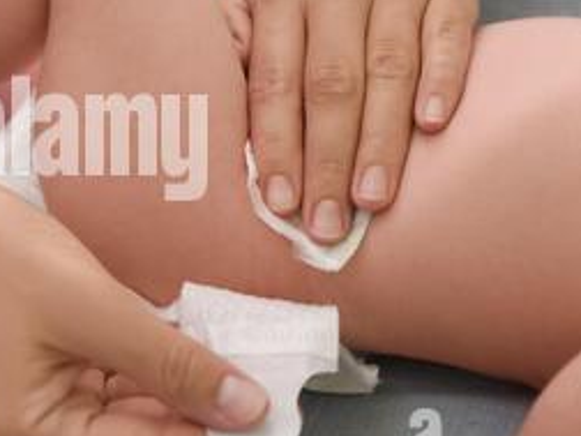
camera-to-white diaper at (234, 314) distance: 73 centimeters.
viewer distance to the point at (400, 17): 79 centimeters.
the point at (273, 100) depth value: 76 centimeters.
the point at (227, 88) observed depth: 77 centimeters.
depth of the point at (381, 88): 77 centimeters.
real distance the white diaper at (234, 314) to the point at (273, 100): 9 centimeters.
